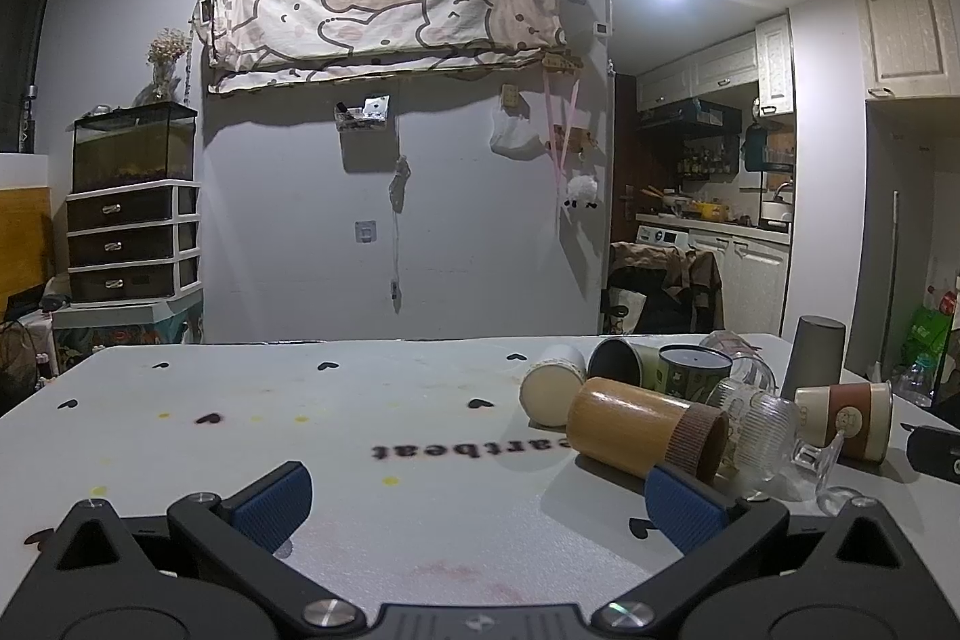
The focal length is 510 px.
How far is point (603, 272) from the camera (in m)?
1.383
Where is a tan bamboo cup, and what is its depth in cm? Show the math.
Pixel: (628, 427)
Endpoints: (634, 474), (656, 392)
Apparent span = √((656 - 634)² + (474 - 392)²) = 85 px
Physical span ≈ 6.4 cm
Distance = focal length · physical span / apparent span = 510 · 6.4 / 85 = 38.4 cm
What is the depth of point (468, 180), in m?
1.259
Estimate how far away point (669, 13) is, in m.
1.918
